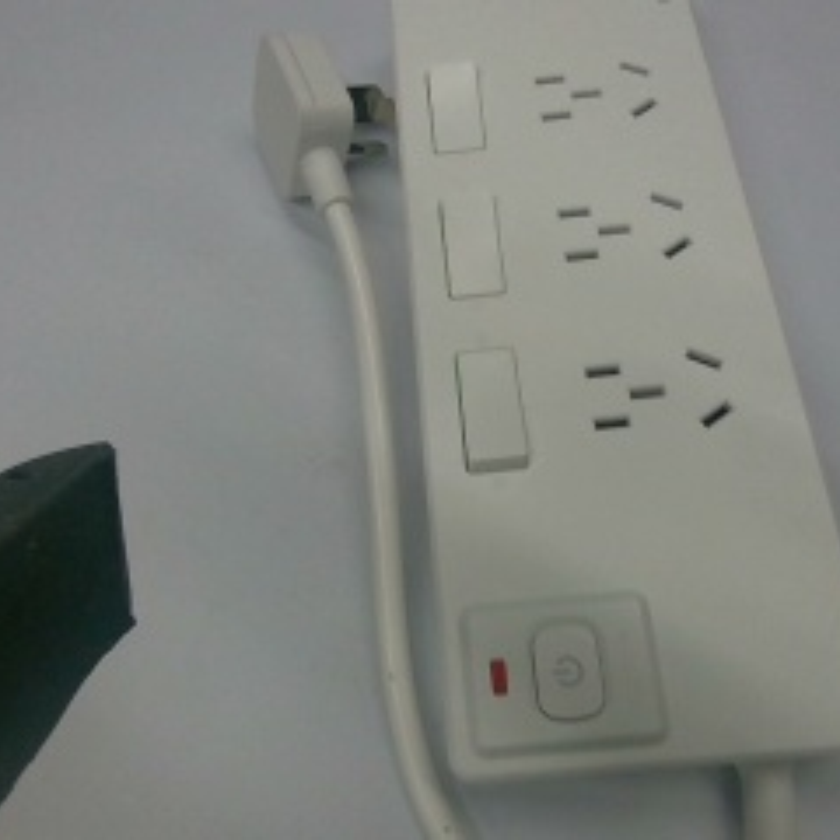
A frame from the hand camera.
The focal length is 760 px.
Q1. The plug stays put; if you carried the main button there, would you move it right or left across the image?
A1. left

Q2. quick one: in the image, would the main button go down or up to get to the plug?
A2. up

Q3. When the white power strip is moved to the plug, does it go right or left in the photo?
A3. left

Q4. The white power strip stays where it is. Does the plug need to move up or down in the image to get there?
A4. down

Q5. Is the main button over 31 millimeters across? Reply YES or NO.
A5. NO

